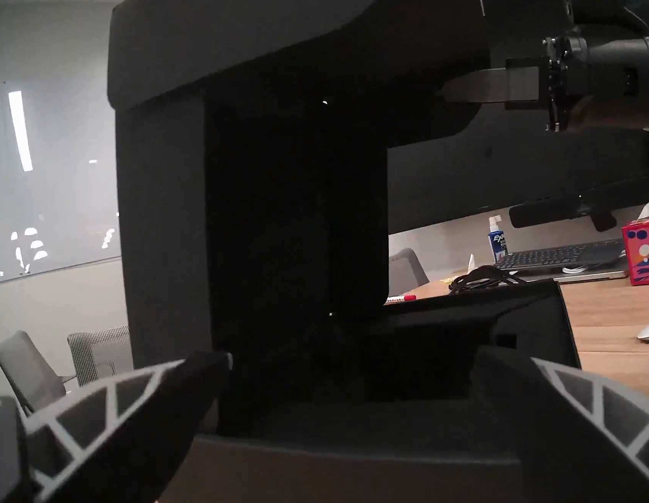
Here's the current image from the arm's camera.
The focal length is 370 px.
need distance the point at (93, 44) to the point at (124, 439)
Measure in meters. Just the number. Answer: 3.074
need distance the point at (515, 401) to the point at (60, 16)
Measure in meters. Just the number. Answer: 3.232
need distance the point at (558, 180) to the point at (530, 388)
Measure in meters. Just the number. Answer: 1.185
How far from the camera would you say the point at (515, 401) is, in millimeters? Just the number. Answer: 87
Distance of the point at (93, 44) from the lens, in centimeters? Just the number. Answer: 231.9
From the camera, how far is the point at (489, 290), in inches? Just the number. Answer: 11.7
